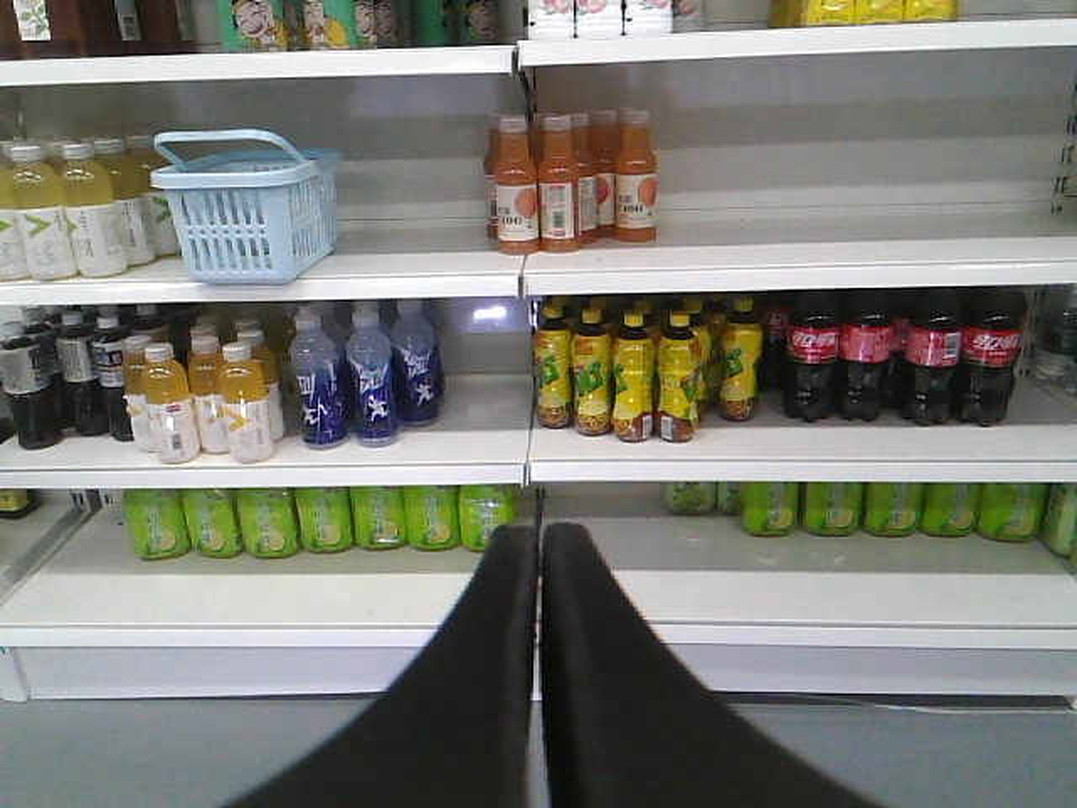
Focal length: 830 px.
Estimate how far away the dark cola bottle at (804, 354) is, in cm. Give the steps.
Physical span ≈ 7.7 cm
Edge pixels: (786, 353), (836, 358)
Apparent span = √((836 − 786)² + (358 − 353)²) = 50 px
Depth = focal length × physical span / apparent span = 830 × 7.7 / 50 = 127.8 cm
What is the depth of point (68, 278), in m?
1.212
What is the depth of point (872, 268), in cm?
113.1
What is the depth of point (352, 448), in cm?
134.2
